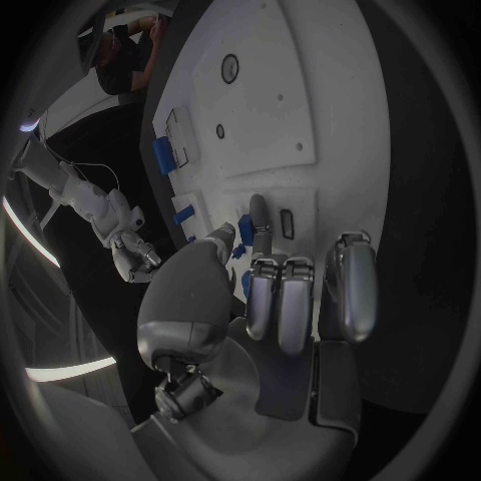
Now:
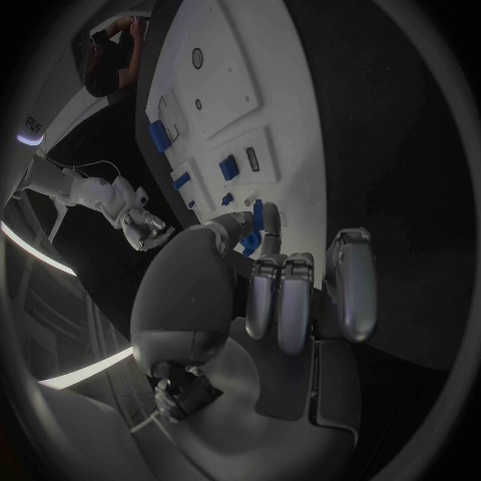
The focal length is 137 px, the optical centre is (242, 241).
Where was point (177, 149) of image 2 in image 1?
[183, 176]
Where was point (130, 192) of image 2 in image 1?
[125, 211]
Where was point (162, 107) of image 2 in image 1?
[172, 123]
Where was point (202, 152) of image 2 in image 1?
[215, 190]
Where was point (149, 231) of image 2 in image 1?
[142, 262]
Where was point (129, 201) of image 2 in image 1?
[123, 222]
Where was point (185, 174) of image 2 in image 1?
[190, 208]
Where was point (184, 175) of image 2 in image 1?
[188, 209]
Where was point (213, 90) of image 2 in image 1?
[247, 119]
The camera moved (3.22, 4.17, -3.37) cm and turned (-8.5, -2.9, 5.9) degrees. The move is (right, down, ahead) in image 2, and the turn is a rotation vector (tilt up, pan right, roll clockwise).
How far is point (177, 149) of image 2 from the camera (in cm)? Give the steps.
In image 1: (183, 176)
Lens distortion: too large to triangulate
Depth by eye ~ 27.0 cm
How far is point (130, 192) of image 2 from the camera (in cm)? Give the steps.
In image 1: (125, 211)
Lens distortion: too large to triangulate
Depth by eye ~ 33.3 cm
